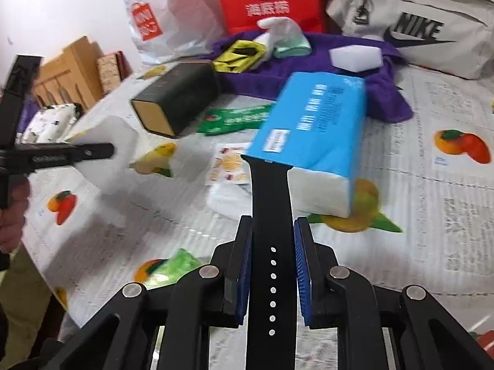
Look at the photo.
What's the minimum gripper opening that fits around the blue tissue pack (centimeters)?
approximately 8.7cm
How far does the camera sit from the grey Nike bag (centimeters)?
approximately 32.0cm
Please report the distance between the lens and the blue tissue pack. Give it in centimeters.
approximately 20.8cm
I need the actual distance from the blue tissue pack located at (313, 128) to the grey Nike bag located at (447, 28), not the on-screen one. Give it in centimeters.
approximately 35.8cm
